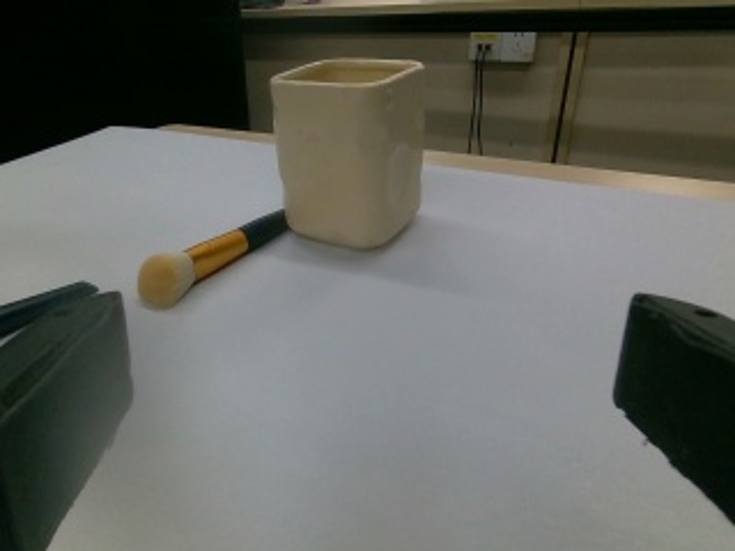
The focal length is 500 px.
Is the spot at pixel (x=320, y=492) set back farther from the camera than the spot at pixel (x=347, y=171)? No
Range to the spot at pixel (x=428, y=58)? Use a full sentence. In camera coordinates, the spot at pixel (x=428, y=58) has a depth of 147.0 centimeters.
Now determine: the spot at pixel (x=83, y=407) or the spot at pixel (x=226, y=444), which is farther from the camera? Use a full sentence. Out of the spot at pixel (x=83, y=407) and the spot at pixel (x=226, y=444), the one further from the camera is the spot at pixel (x=226, y=444).
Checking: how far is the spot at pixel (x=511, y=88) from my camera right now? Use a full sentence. In camera coordinates, the spot at pixel (x=511, y=88) has a depth of 143.4 centimeters.
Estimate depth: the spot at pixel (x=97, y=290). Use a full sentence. Relative to the camera, the spot at pixel (x=97, y=290) sits at a depth of 30.2 centimeters.
